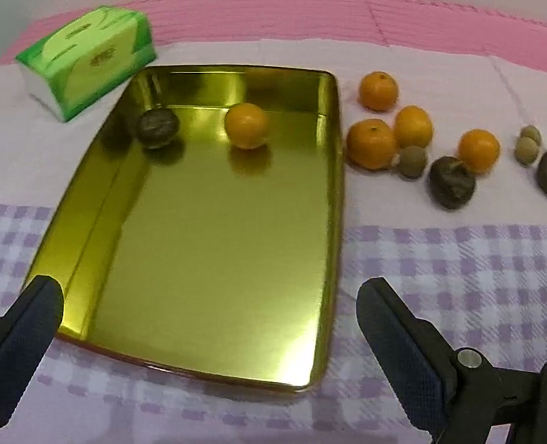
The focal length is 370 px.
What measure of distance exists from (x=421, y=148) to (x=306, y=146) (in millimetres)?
95

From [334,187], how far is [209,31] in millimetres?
287

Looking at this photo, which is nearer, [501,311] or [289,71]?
[501,311]

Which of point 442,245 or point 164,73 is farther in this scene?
point 164,73

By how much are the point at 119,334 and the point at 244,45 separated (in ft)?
1.078

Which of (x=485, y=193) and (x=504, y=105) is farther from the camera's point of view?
(x=504, y=105)

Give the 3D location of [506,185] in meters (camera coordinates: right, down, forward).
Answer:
(0.208, -0.024, 0.277)

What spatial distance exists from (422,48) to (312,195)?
10.42 inches

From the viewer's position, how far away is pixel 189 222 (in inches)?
10.22

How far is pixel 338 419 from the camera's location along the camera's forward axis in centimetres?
19.0

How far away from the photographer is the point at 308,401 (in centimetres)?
19.6

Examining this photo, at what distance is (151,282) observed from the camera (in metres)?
0.235

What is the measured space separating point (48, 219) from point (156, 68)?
0.160 m

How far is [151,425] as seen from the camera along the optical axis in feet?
0.610

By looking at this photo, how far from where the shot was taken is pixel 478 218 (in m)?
0.260

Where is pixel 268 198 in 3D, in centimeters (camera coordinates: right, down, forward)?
(-0.3, -1.7, 27.0)

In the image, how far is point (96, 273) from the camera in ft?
0.772

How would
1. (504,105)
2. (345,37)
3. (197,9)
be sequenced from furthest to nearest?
1. (197,9)
2. (345,37)
3. (504,105)

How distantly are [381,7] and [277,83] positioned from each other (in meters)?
0.277

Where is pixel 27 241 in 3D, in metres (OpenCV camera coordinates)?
(-0.192, 0.021, 0.245)

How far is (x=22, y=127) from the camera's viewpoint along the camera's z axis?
1.043 ft

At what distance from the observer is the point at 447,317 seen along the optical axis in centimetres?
21.9

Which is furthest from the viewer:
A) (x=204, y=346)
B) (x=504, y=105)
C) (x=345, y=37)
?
(x=345, y=37)
